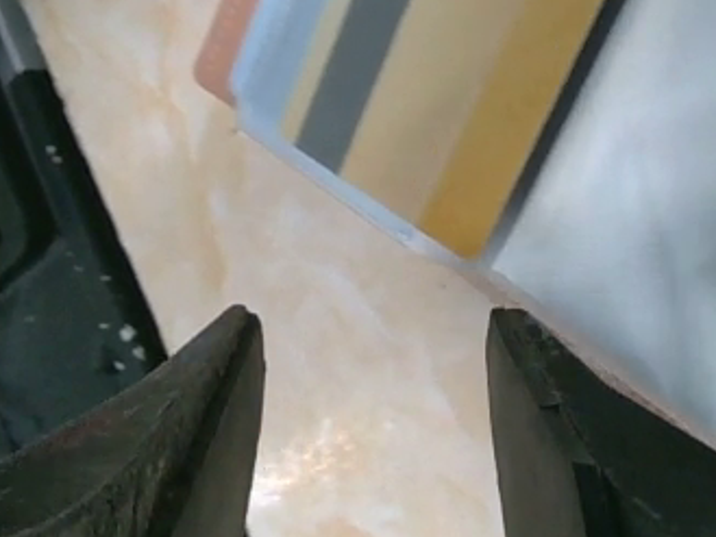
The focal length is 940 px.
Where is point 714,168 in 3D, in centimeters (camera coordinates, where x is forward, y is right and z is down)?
(14.9, 5.8, -1.6)

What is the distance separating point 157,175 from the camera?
0.24 meters

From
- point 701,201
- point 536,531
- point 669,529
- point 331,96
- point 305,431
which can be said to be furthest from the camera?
point 305,431

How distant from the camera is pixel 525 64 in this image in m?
0.16

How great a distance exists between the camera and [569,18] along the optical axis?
15.8 centimetres

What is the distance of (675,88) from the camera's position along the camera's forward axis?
150mm

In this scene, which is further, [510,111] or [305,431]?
[305,431]

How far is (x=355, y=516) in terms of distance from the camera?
22.1 cm

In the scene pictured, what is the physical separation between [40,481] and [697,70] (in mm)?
116

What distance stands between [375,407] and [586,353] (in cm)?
5.9

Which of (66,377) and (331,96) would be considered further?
(66,377)

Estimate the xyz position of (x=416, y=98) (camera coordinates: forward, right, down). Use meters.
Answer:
(0.179, 0.011, -0.033)

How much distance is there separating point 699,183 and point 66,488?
0.365 feet

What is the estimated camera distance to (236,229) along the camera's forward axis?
0.759 feet

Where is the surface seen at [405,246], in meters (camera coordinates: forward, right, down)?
(0.203, 0.011, -0.005)

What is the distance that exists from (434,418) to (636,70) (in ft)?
0.29

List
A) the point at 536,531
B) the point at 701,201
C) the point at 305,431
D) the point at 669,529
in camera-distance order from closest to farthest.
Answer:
the point at 669,529
the point at 536,531
the point at 701,201
the point at 305,431

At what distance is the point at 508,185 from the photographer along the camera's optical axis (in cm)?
17.0

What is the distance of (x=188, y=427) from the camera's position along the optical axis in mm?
99

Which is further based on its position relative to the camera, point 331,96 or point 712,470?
point 331,96

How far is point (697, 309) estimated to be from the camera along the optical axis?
0.508ft

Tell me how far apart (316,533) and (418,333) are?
0.194 feet

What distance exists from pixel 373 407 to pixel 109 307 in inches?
3.39
